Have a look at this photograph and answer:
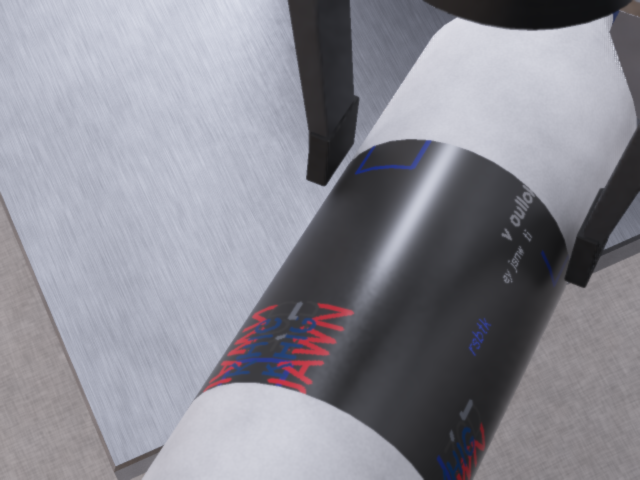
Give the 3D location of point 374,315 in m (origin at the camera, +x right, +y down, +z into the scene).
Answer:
(0.016, 0.023, 0.468)

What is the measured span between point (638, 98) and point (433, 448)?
418mm

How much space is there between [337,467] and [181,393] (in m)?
0.361

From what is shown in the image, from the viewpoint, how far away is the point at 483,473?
1406mm

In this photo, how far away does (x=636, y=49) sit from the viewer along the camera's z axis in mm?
791

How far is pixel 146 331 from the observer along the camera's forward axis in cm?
79.9

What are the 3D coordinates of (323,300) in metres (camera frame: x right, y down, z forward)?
(0.001, 0.018, 0.474)

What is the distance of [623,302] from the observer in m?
1.466

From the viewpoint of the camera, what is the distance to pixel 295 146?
837 mm

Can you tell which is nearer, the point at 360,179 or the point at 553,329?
the point at 360,179

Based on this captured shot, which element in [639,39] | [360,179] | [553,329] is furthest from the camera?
[553,329]

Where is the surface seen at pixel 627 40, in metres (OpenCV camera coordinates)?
(0.156, -0.101, 0.790)

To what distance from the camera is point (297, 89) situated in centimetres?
85.0

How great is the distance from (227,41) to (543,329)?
1.269 ft

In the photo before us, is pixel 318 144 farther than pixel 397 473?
Yes

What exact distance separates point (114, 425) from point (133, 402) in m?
0.015

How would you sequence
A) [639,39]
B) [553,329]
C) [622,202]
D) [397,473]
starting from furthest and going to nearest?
[553,329], [639,39], [622,202], [397,473]

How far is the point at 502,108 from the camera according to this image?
1.745 feet

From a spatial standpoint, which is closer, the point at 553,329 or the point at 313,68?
the point at 313,68

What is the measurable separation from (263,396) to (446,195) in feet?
0.322

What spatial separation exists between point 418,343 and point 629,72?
0.390m

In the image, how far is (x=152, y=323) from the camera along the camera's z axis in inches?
31.51

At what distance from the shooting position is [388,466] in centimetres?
44.2
